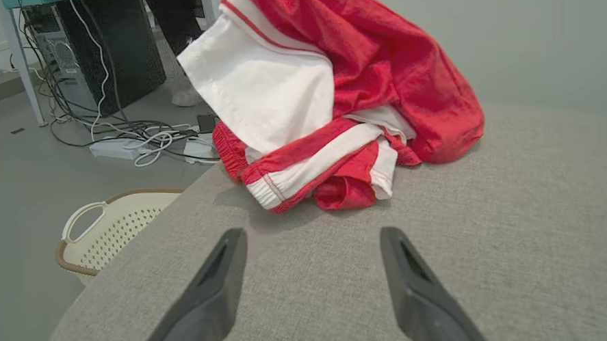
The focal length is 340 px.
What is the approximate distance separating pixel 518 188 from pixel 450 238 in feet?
0.273

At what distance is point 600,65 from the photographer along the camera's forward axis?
573 millimetres

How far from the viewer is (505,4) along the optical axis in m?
0.596

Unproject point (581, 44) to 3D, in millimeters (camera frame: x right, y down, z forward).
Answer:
(484, -222, 574)

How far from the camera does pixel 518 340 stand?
0.153 meters

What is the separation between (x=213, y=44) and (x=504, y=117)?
1.023 feet

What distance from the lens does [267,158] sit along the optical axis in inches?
9.21

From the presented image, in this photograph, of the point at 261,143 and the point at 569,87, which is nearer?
the point at 261,143

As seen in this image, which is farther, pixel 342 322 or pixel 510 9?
pixel 510 9

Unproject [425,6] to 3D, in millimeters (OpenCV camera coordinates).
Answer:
(227, -305, 650)

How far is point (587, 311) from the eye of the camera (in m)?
0.158

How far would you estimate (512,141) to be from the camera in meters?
0.314

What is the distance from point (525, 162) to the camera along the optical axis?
27.8 cm

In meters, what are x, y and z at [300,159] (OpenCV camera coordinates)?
(-0.002, -0.007, 0.240)

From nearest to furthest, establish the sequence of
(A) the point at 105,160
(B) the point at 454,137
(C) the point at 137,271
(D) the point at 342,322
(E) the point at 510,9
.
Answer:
1. (D) the point at 342,322
2. (C) the point at 137,271
3. (B) the point at 454,137
4. (E) the point at 510,9
5. (A) the point at 105,160

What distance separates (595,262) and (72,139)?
1.730 m

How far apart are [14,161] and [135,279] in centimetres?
151.8

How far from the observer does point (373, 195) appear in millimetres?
249

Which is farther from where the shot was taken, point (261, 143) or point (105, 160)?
point (105, 160)

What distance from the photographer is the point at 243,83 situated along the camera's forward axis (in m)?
0.258

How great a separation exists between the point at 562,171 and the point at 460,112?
0.096m

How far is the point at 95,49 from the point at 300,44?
61.85 inches

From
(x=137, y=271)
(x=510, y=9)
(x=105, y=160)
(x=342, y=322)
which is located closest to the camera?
(x=342, y=322)
